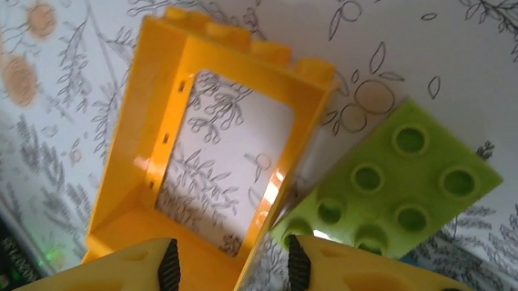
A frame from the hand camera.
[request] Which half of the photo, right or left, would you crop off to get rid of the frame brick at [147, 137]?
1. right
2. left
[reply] 2
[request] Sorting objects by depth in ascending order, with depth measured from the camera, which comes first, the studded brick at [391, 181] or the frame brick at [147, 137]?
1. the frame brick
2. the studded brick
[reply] 2
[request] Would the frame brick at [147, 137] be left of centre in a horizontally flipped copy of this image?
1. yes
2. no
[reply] 2
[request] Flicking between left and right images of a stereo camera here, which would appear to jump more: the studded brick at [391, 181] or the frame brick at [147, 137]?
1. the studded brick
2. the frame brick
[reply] 1
